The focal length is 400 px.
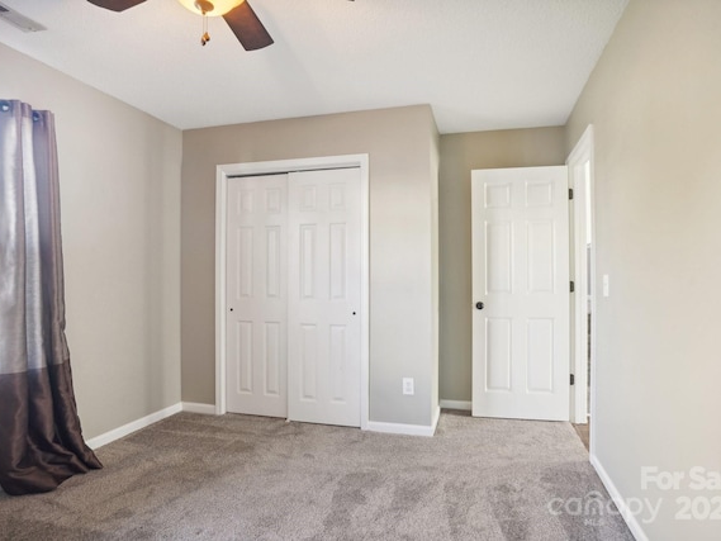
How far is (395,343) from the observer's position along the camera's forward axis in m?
3.02

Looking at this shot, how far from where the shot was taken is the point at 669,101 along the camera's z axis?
4.81 ft

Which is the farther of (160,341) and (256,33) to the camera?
(160,341)

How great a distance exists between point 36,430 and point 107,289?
3.16 ft

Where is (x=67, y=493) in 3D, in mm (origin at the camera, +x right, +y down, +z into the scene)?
(-1550, 1182, 2156)

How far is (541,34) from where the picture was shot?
2096 millimetres

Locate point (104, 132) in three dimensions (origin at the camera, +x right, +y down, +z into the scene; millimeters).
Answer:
(-1794, -969, 2851)

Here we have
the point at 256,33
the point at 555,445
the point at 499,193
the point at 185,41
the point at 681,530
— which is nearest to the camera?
the point at 681,530

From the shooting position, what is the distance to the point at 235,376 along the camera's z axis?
11.3ft

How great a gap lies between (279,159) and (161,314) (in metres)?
1.61

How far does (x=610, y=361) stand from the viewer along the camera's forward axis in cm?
212

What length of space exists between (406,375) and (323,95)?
211 cm

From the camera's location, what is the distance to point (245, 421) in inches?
128

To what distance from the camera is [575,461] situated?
2.47m

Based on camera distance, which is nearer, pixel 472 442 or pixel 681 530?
pixel 681 530

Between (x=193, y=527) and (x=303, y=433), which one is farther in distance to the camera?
(x=303, y=433)

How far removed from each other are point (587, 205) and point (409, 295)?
1.86 meters

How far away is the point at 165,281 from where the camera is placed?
337cm

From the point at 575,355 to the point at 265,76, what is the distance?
306cm

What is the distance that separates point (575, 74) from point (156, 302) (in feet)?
11.3

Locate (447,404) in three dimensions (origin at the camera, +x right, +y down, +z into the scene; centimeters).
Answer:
(78, 119, 355)

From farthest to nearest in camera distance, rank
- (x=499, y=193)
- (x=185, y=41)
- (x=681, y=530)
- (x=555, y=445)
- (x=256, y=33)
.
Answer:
1. (x=499, y=193)
2. (x=555, y=445)
3. (x=185, y=41)
4. (x=256, y=33)
5. (x=681, y=530)

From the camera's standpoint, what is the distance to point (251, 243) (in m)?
3.41
